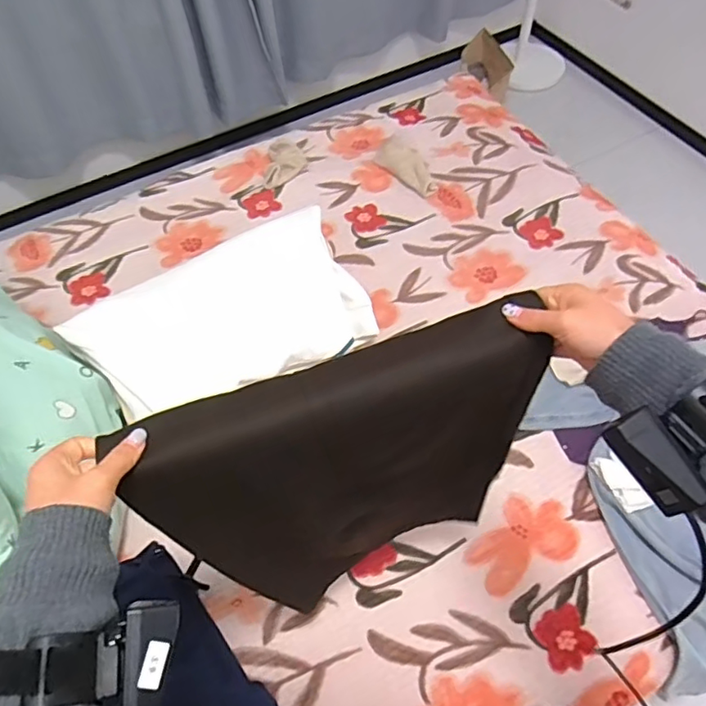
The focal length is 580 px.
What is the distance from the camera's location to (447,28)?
2.132 meters

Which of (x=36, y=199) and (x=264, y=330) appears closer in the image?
(x=264, y=330)

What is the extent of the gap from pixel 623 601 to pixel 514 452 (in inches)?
11.74

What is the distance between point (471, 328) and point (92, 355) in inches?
31.35

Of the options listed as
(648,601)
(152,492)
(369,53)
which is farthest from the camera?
(369,53)

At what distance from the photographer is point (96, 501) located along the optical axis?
0.362 meters

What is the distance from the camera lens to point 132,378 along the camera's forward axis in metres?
1.040

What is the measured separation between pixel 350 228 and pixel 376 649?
35.73 inches

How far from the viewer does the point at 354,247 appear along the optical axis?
1355 millimetres

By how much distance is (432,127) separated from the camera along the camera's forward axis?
1535 mm

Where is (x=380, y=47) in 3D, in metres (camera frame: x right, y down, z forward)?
(0.101, -1.104, 2.085)

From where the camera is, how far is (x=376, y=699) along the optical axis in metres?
0.875

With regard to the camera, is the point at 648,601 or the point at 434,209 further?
the point at 434,209

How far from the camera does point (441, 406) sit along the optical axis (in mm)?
508

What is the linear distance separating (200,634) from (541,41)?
7.785 feet

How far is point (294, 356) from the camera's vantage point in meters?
1.083

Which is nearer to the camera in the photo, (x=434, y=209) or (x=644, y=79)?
(x=434, y=209)

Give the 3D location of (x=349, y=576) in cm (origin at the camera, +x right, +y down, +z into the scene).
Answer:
(-0.5, 37.6, 96.9)

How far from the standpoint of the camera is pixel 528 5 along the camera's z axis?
216.6 centimetres

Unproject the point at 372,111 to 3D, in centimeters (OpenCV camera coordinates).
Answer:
(5.7, -69.5, 165.9)

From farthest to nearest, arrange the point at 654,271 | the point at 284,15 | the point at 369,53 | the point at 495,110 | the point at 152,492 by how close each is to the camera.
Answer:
the point at 369,53 > the point at 284,15 > the point at 495,110 > the point at 654,271 > the point at 152,492

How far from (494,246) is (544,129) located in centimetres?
141.0

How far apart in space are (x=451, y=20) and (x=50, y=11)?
134.7 cm
